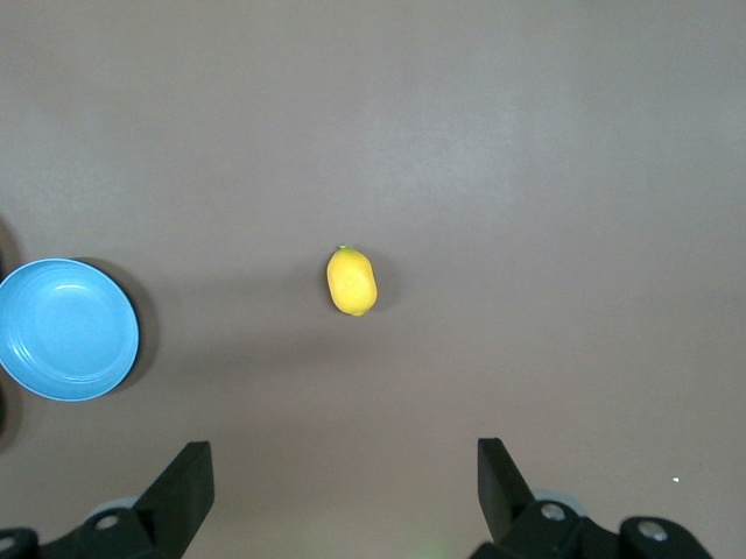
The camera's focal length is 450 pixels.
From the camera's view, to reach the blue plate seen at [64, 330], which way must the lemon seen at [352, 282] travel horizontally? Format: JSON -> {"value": "left"}
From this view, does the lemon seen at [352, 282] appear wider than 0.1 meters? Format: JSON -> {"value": false}
